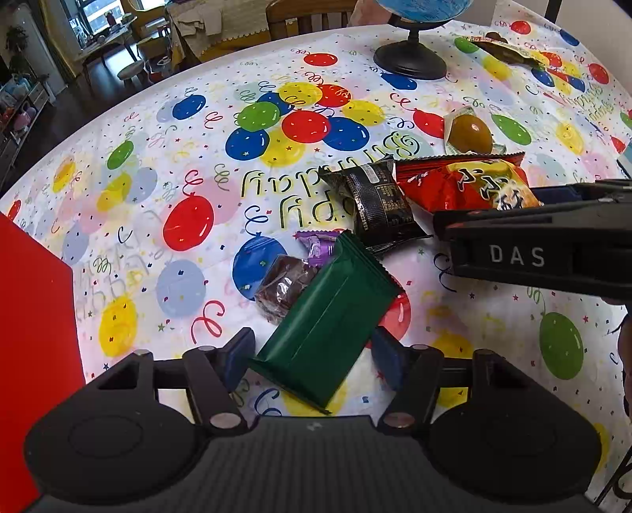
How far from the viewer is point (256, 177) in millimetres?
223

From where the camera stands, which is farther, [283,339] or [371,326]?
[371,326]

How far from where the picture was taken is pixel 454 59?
1.010 ft

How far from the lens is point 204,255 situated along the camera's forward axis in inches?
7.70

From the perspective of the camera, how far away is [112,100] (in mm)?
1847

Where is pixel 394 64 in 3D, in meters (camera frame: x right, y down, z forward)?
(0.097, -0.237, 0.286)

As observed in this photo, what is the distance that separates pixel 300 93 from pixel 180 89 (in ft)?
0.573

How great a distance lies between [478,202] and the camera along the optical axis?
0.461ft

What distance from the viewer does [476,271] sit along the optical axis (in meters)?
0.104

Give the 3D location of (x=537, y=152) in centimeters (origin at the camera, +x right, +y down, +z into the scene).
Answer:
(23.1, -11.5, 22.4)

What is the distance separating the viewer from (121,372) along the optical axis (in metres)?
0.076

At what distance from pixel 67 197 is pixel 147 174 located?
126 millimetres

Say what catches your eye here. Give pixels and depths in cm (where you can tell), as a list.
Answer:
- red box (31,324)
- brown wrapped cake (284,283): 15.6 cm
- black packet (379,205): 16.9 cm
- purple sweet (316,245): 17.3 cm
- dark green snack packet (326,318): 14.4 cm

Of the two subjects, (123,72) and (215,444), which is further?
(123,72)

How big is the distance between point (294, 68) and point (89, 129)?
31.1 centimetres

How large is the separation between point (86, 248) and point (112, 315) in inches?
3.26

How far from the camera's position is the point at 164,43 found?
6.040 feet

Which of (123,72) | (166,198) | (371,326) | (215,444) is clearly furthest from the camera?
(123,72)
